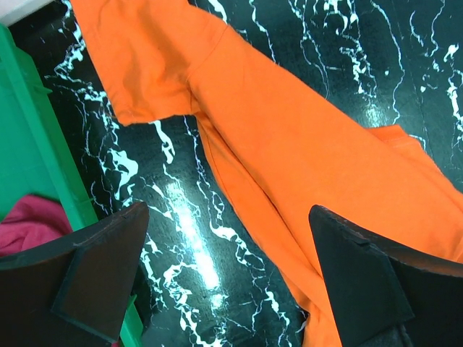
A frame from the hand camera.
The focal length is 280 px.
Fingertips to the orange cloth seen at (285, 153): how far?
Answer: 6.7 inches
